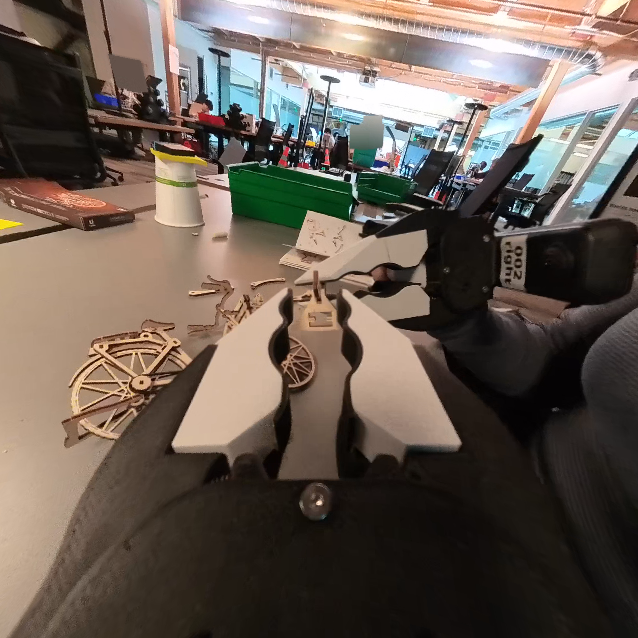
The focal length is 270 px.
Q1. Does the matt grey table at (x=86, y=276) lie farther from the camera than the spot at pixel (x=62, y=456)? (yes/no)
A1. Yes

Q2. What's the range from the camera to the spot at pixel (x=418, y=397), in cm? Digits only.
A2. 7.5

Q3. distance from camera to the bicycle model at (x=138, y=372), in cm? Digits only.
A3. 18.3

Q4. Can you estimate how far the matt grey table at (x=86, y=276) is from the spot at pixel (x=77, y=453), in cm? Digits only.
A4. 24.3

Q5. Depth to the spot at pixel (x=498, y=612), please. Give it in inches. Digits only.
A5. 1.5

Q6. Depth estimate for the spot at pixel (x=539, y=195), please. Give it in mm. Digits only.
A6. 3896

